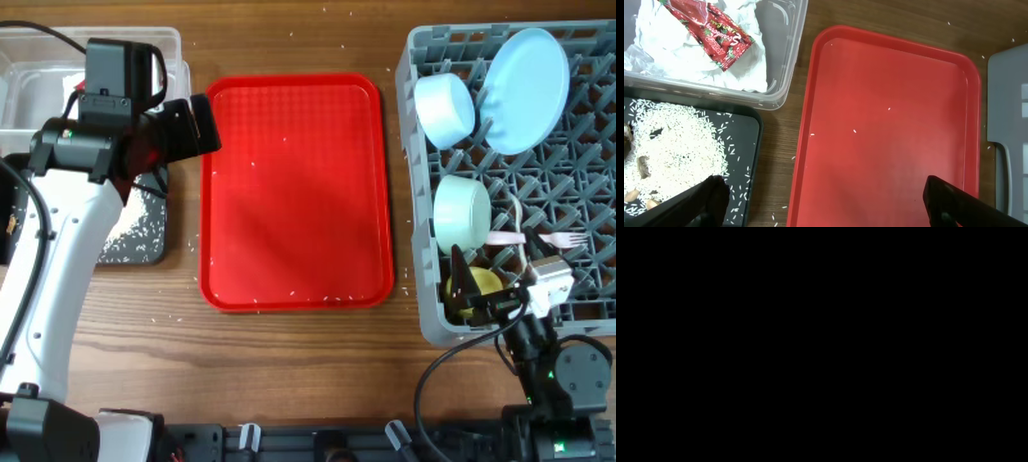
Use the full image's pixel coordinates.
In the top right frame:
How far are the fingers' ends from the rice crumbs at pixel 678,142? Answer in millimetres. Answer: ~258 mm
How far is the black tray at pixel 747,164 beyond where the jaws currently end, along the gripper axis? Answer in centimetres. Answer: ~15.1 cm
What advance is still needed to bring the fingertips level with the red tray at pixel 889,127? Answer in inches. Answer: ~8.4 in
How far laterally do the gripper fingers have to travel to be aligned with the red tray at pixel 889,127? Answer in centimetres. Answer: 10.1 cm to the right
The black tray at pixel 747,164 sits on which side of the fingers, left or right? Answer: left
